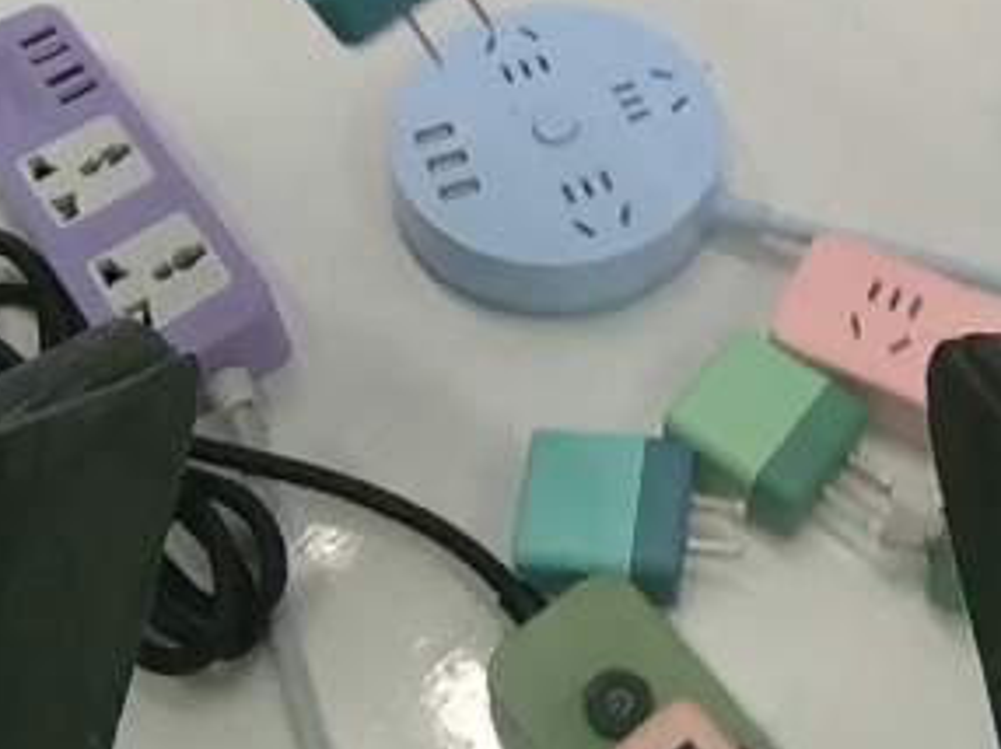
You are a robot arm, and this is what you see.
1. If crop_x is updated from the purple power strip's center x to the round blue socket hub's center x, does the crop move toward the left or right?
right
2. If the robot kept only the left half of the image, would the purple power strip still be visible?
yes
